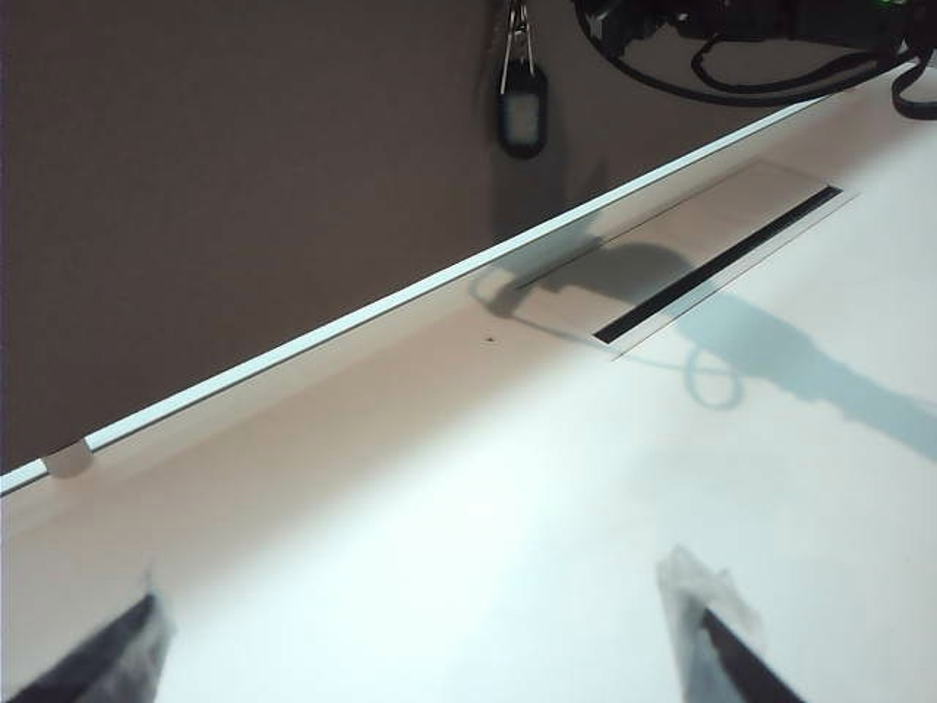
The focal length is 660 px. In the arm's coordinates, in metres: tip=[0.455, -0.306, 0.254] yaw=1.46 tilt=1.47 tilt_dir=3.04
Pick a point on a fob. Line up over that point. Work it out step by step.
Fob: pixel (523, 110)
Spot straight below the gripper: below the image
Error right in the image ≈ 0.030 m
Error up in the image ≈ 0.436 m
Image right, in the arm's axes = (cos(yaw), sin(yaw)) = (cos(1.46), sin(1.46)) = (0.111, 0.994)
Image up, in the arm's axes = (-sin(yaw), cos(yaw)) = (-0.994, 0.111)
Move = error right · image right + error up · image up = 0.030 · (0.111, 0.994) + 0.436 · (-0.994, 0.111) = (-0.430, 0.078) m
Goal = tip + move = (0.455, -0.306) + (-0.430, 0.078) = (0.025, -0.228) m
Distance to move = √((-0.430)² + 0.078²) = 0.437 m
Lined up already (within 0.02 m)? 0.437 ≥ 0.02, so no
